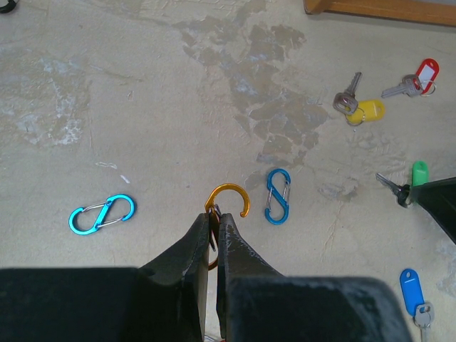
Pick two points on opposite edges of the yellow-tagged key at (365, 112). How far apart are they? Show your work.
Real size ≈ 2.1 cm
Opposite edges: (363, 101), (367, 121)
Apparent size = √((367 − 363)² + (121 − 101)²) = 20 px
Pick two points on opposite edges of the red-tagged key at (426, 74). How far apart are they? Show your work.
Real size ≈ 2.2 cm
Opposite edges: (418, 70), (434, 79)
Apparent size = √((434 − 418)² + (79 − 70)²) = 18 px
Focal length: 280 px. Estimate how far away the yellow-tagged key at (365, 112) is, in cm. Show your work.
Distance from the camera = focal length × real size ÷ apparent size = 280 × 2.1 ÷ 20 = 29.4 cm
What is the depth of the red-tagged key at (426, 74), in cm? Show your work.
Distance from the camera = focal length × real size ÷ apparent size = 280 × 2.2 ÷ 18 = 34.2 cm
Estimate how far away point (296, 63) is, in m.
0.281
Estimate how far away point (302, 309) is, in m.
0.030
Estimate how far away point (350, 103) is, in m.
0.287
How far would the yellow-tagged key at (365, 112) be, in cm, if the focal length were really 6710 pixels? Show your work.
Distance from the camera = focal length × real size ÷ apparent size = 6710 × 2.1 ÷ 20 = 704.5 cm
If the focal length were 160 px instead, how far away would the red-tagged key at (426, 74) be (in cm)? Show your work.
Distance from the camera = focal length × real size ÷ apparent size = 160 × 2.2 ÷ 18 = 19.6 cm
